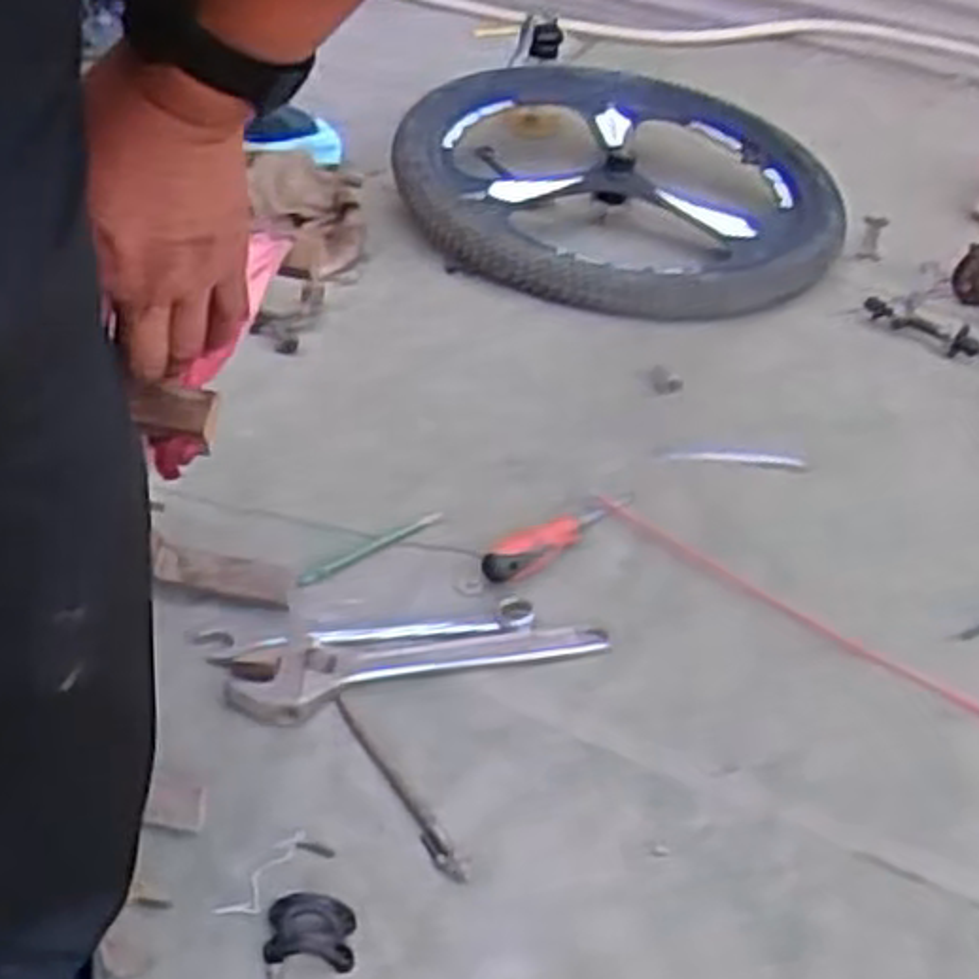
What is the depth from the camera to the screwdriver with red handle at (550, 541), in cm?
106.8
